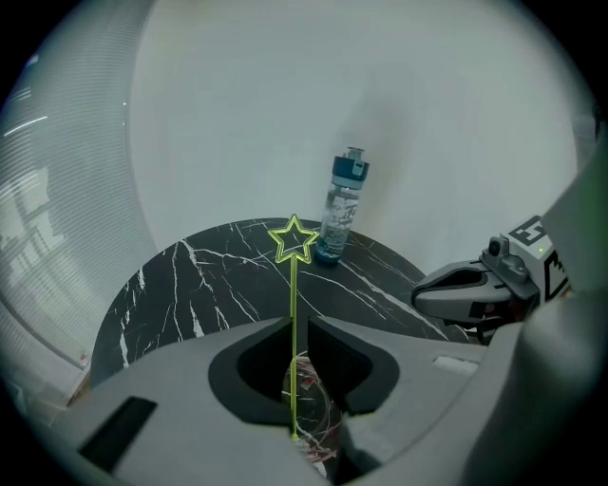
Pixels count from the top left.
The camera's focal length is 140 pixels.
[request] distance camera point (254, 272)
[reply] 30.0 cm
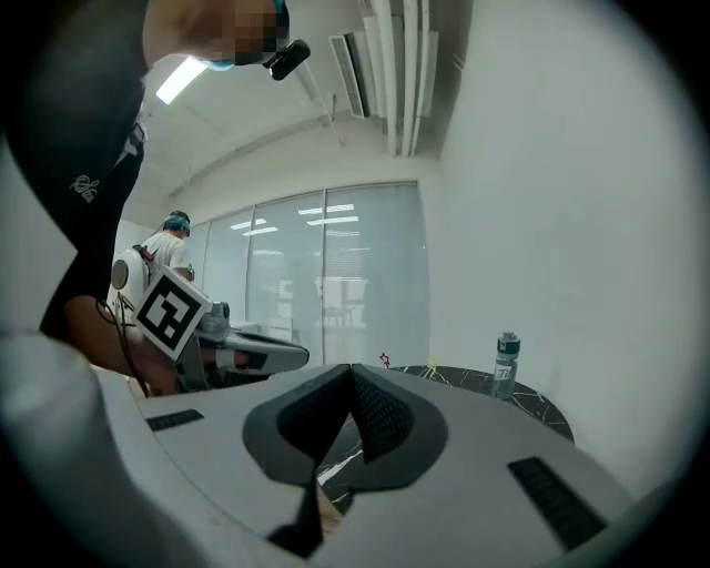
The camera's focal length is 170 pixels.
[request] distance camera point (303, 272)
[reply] 188.5 cm
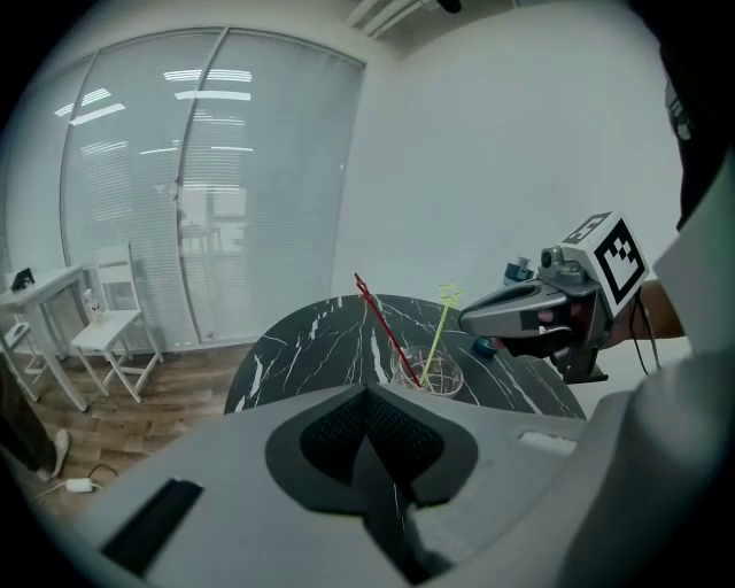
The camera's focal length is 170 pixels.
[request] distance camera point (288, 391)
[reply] 23.8 cm
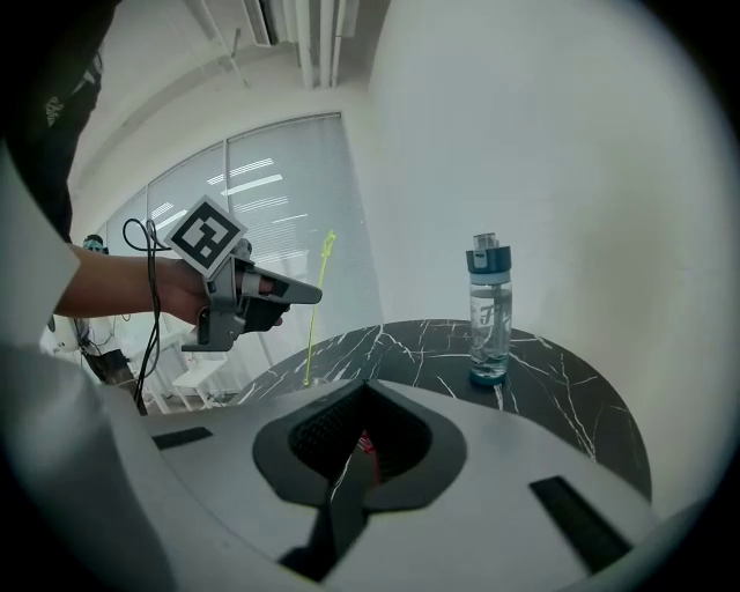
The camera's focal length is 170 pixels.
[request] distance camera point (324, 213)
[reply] 131.9 cm
